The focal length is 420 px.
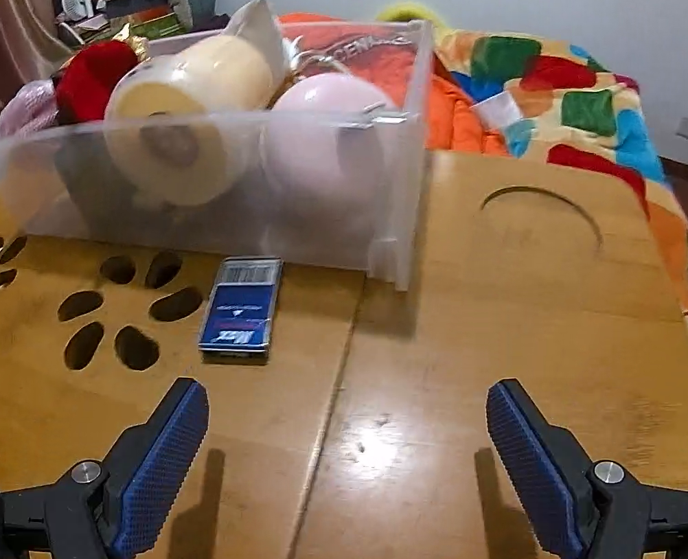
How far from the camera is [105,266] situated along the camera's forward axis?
0.200 m

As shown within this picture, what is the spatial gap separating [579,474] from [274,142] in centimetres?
13.2

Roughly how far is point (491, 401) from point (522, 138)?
0.587 metres

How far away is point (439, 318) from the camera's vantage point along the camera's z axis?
0.170 m

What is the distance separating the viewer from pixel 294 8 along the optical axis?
1569 mm

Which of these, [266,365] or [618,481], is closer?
[618,481]

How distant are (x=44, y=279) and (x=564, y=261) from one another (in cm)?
27.7

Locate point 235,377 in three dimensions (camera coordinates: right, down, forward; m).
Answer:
(-0.040, 0.037, 0.153)

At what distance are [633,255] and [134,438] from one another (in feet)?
0.766

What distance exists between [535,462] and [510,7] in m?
1.797

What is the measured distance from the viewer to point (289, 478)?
0.126 m

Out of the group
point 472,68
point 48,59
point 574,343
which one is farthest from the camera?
point 48,59

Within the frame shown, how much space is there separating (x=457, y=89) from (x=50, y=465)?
0.471 meters

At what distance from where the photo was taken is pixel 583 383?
5.62 inches

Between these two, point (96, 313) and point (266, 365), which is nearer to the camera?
point (266, 365)

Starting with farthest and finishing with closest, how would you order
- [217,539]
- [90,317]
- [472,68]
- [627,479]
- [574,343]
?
1. [472,68]
2. [90,317]
3. [574,343]
4. [217,539]
5. [627,479]

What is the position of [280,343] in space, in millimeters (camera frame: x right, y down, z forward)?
(-25, 25, 163)

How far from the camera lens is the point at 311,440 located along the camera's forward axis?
0.444ft

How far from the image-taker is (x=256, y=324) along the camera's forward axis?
15.9 cm

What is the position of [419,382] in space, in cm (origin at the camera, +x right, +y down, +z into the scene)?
(2.8, 3.8, 15.0)

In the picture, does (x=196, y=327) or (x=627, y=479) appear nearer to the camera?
(x=627, y=479)

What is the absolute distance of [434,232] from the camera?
20.7 centimetres

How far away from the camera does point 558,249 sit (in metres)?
0.195
